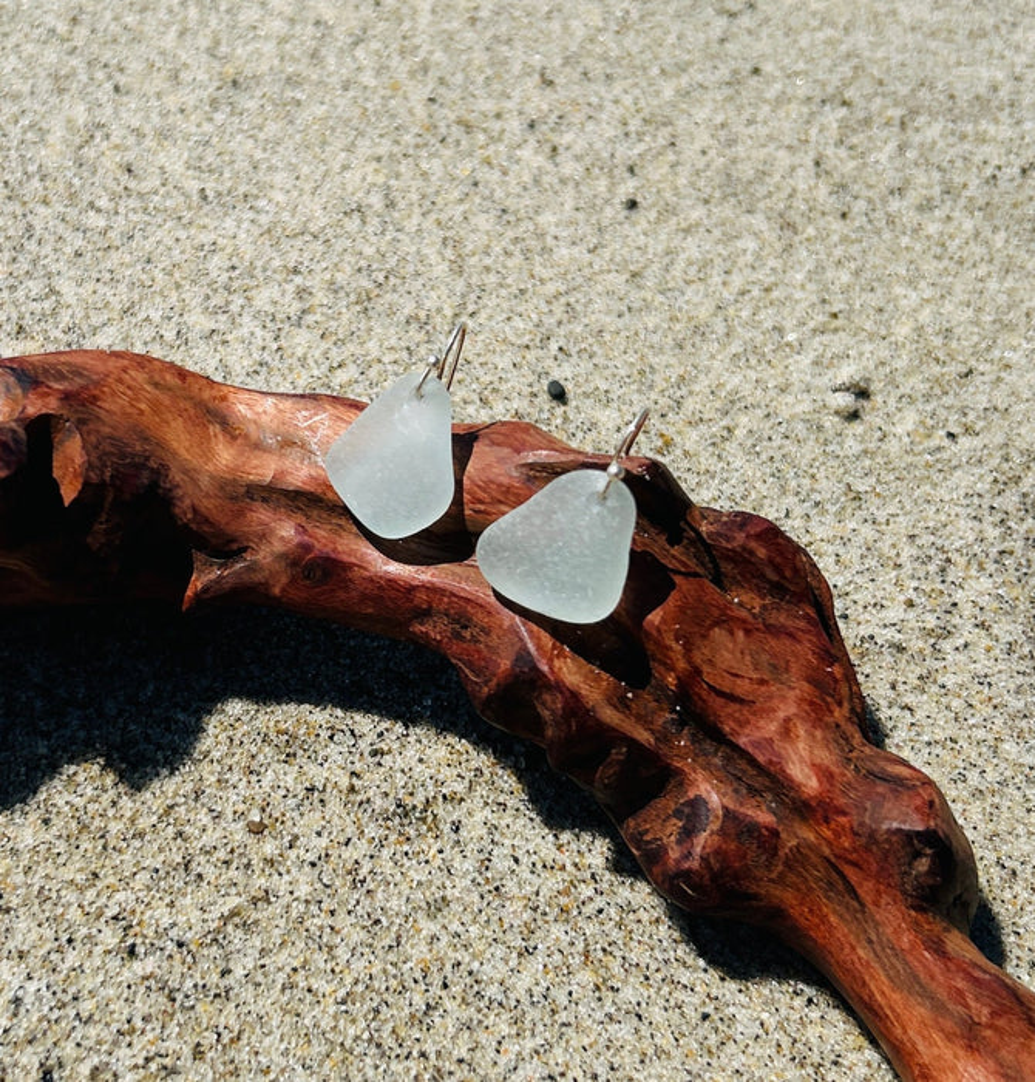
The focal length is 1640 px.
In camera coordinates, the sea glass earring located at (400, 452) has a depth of 8.6 inches.
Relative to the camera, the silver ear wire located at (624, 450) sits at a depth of 8.6 inches.
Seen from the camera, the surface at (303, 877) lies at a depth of 9.1 inches.
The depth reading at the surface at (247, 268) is 11.4 inches.
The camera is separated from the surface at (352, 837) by 9.2 inches.
